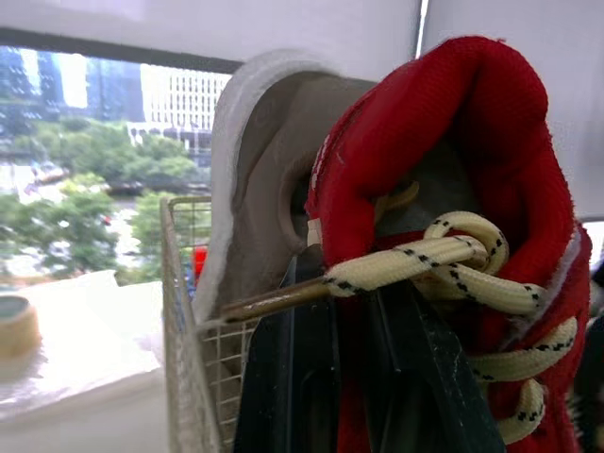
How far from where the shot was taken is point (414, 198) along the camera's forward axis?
0.09 m

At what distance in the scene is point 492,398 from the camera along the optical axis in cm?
7.5

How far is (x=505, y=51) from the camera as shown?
71 mm

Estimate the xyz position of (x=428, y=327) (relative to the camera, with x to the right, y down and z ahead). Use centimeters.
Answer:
(2.1, 1.7, 6.3)

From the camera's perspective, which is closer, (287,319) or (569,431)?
(287,319)

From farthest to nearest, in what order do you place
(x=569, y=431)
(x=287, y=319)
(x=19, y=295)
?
(x=19, y=295), (x=569, y=431), (x=287, y=319)

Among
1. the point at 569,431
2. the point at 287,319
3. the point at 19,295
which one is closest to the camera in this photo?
the point at 287,319

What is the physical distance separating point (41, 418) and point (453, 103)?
0.41m

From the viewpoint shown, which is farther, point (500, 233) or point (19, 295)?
point (19, 295)

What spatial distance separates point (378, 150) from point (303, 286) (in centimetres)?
2.9

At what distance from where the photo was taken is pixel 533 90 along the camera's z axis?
0.07 m

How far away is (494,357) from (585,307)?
20 mm

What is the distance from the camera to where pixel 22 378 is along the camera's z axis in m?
0.36

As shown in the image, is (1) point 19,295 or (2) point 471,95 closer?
(2) point 471,95

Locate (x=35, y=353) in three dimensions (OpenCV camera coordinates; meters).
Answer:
(-0.290, 0.134, 0.393)

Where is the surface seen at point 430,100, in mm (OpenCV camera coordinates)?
(23, -24, 69)

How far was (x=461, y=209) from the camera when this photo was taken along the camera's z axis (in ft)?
0.29

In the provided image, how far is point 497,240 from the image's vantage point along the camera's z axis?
0.07m

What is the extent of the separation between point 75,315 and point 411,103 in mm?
521

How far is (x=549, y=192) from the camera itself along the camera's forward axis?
2.87 inches

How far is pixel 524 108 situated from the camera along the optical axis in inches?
2.87

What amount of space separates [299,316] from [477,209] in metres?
0.05
